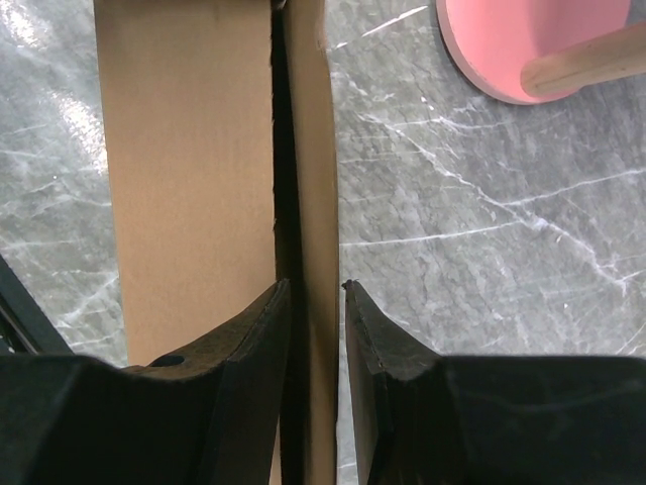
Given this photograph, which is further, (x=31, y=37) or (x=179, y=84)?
(x=31, y=37)

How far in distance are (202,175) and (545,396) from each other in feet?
0.438

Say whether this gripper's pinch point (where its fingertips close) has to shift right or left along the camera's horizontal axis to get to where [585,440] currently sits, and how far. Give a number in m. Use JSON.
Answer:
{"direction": "right", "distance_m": 0.025}

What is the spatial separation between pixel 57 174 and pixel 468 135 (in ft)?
1.133

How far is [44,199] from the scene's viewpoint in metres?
0.298

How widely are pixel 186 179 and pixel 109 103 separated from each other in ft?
0.122

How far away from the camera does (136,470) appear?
43 millimetres

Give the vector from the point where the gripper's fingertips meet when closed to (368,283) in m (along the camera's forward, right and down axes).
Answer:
(0.222, 0.041, 0.022)

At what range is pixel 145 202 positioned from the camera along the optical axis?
0.147 meters

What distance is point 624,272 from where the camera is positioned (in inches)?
17.27

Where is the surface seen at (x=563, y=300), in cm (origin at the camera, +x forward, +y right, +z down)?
(42.7, 25.3, 6.5)

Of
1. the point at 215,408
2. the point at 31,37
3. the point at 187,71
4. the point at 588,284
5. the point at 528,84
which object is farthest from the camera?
the point at 588,284

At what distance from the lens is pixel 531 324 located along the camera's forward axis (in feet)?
1.389

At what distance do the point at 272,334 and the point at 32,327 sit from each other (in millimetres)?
309

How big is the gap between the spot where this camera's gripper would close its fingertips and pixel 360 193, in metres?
0.215

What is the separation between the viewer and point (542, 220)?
0.402 meters

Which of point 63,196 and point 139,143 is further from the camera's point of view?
point 63,196

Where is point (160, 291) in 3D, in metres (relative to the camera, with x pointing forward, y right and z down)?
(0.154, -0.066, 0.020)

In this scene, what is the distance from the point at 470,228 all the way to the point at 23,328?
39.6 cm

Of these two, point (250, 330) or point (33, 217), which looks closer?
point (250, 330)

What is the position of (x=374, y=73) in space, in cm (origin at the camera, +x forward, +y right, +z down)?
(33.6, 3.8, -14.2)

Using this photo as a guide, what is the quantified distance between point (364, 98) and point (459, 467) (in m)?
0.339

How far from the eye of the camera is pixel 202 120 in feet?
0.455

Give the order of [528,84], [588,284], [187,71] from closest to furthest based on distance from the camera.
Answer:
[187,71] < [528,84] < [588,284]

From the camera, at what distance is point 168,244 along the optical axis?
15.0cm

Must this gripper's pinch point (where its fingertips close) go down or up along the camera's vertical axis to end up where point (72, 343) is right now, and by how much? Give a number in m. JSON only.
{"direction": "down", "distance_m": 0.066}

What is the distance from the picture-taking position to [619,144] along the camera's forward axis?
1.331ft
